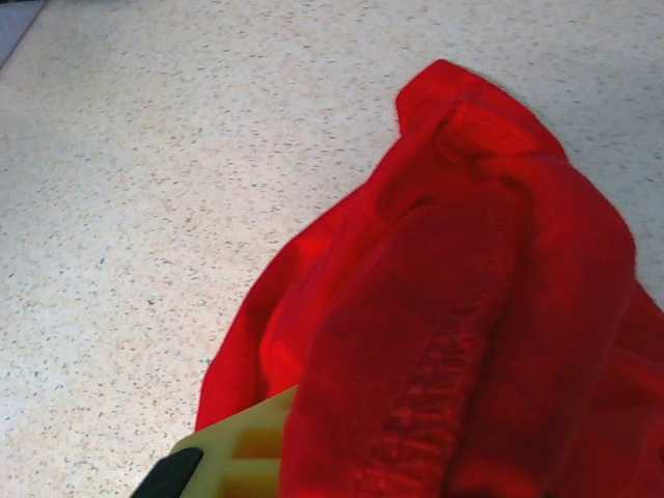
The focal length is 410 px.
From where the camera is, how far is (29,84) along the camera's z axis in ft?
1.38

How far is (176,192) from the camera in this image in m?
0.35

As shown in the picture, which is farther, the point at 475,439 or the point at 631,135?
the point at 631,135

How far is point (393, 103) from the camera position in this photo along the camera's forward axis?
32.6cm

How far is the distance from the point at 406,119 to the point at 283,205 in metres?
0.12

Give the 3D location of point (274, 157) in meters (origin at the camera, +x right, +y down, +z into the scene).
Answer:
(-0.049, -0.080, 0.337)

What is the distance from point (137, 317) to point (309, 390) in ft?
0.96

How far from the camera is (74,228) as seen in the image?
362 mm

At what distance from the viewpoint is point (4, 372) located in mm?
339

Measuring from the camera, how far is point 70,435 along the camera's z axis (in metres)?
0.31

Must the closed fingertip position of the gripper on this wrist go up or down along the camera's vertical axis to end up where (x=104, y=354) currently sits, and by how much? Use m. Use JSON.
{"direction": "down", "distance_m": 0.047}

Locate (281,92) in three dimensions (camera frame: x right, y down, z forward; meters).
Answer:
(-0.045, -0.139, 0.352)

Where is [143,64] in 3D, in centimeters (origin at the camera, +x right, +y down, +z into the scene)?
(-18.6, -18.5, 39.5)

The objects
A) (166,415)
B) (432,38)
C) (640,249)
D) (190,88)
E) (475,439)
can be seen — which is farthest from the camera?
(190,88)

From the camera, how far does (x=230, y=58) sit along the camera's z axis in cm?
37.3

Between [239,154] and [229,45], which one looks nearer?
[239,154]

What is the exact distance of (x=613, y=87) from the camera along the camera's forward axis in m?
0.29

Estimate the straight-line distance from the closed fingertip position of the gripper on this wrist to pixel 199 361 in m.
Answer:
0.24

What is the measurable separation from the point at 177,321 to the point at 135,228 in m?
0.09

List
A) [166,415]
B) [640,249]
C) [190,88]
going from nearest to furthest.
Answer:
[640,249] → [166,415] → [190,88]

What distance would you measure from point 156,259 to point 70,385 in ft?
0.40

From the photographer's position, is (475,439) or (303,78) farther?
(303,78)

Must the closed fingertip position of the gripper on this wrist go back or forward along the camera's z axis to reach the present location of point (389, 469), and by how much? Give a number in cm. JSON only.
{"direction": "back", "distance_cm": 3.5}

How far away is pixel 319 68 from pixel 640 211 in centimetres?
26.7

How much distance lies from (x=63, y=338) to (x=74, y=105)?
231mm

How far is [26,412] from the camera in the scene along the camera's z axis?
325 mm

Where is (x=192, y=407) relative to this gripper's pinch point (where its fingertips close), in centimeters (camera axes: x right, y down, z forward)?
(-10.5, 7.9, 20.4)
